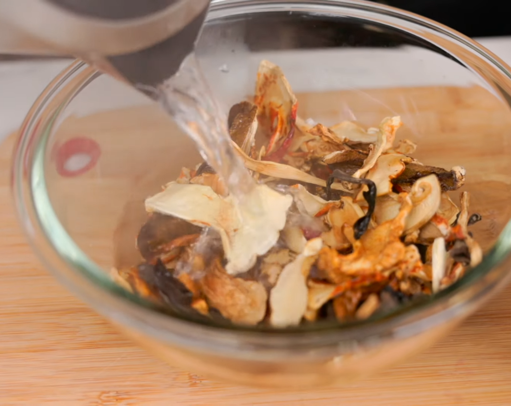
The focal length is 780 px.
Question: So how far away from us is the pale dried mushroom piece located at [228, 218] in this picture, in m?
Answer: Depth: 0.337 meters.

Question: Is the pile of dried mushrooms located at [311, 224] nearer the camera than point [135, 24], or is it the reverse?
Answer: Pretty sure it's point [135, 24].

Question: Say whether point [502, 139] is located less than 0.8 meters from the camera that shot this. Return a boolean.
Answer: true

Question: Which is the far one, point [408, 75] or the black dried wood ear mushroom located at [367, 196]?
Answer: Probably point [408, 75].

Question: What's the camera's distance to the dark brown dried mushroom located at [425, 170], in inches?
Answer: Looks like 13.6 inches.

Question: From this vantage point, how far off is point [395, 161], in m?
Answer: Depth: 0.347 meters.

